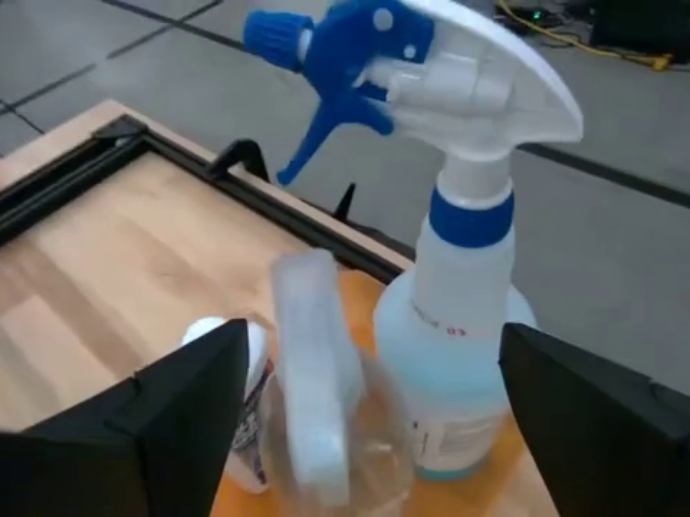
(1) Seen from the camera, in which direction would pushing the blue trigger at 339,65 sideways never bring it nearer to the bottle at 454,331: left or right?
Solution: left
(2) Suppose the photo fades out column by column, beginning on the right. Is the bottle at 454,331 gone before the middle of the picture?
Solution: yes
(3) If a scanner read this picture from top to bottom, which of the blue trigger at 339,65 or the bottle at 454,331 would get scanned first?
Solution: the blue trigger
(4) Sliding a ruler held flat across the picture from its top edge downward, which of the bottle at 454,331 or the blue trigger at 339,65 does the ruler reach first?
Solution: the blue trigger
